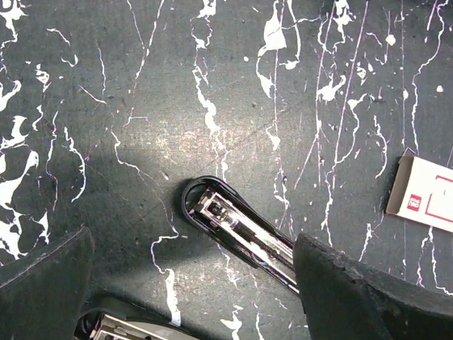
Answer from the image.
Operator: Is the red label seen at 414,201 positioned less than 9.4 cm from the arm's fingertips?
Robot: no
